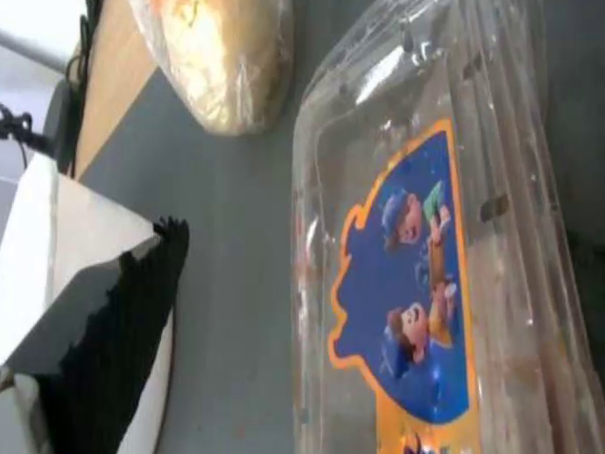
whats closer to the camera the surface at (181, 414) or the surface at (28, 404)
surface at (28, 404)

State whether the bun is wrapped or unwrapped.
Wrapped

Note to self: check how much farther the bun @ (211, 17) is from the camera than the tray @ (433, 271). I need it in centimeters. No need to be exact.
10

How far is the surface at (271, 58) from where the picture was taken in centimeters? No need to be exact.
24

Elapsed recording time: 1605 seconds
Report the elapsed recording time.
1605 seconds

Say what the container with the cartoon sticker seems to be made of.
It seems to be made of clear plastic.

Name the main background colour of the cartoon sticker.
Blue

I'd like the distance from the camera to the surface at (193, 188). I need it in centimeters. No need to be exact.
33

